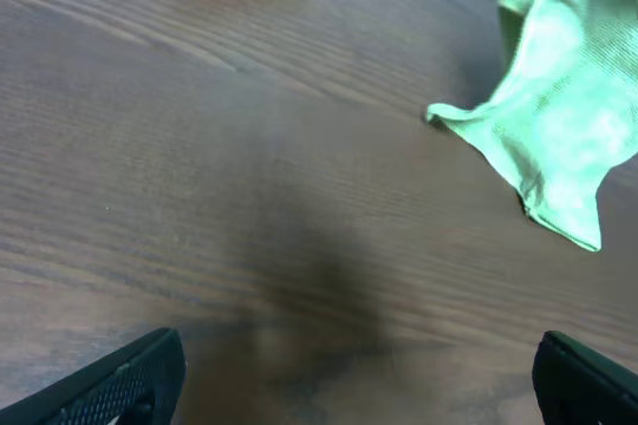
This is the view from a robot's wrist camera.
Is the separation between the cloth near (610, 60) and the tool tip below 0.1 m? -> no
